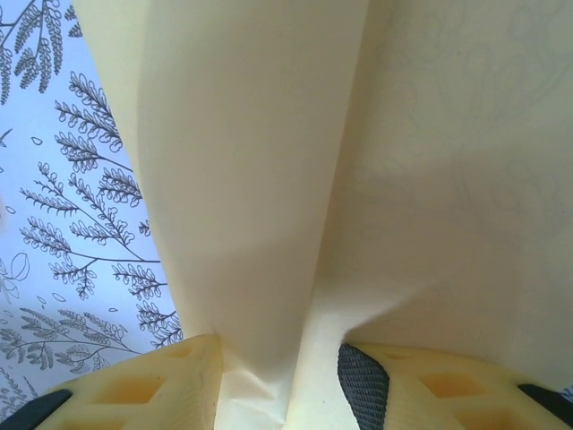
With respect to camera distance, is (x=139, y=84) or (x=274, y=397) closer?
(x=139, y=84)

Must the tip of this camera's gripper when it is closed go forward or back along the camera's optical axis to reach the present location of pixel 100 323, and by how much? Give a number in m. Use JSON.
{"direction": "forward", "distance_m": 0.037}

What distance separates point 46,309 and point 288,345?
0.366ft

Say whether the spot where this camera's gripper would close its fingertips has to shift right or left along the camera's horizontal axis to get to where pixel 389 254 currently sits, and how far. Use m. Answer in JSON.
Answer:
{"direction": "right", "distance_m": 0.020}

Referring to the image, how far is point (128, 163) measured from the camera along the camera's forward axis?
0.300 ft

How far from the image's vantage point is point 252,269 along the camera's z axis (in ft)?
0.283

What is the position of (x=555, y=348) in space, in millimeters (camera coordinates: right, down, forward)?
(52, 26, 68)

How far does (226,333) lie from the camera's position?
0.097m

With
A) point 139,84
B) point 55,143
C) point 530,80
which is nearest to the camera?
point 530,80

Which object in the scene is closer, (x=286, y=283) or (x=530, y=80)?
(x=530, y=80)

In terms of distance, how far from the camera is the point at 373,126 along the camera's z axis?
0.064 meters

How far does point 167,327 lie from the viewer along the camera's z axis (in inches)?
4.51

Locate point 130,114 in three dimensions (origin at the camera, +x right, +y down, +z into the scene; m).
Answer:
(-0.038, -0.024, 0.084)

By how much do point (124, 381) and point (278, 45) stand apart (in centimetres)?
7.1

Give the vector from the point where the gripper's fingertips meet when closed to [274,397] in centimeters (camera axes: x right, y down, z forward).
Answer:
(-0.6, 1.8, 1.0)

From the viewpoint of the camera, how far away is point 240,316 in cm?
9.3

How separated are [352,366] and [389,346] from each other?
0.011m

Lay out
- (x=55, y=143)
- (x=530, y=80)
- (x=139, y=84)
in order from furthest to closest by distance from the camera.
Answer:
(x=55, y=143) > (x=139, y=84) > (x=530, y=80)

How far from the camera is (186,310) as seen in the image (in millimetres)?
103

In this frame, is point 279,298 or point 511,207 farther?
point 279,298

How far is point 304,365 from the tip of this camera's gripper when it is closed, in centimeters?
0.7

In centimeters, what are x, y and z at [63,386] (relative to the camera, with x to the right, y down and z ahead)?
(-4.2, 3.2, 6.5)

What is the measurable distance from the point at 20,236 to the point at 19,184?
0.95 inches

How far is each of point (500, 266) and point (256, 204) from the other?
50mm

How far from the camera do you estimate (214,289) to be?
0.093 m

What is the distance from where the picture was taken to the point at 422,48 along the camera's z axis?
0.056 m

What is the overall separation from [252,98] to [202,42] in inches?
0.58
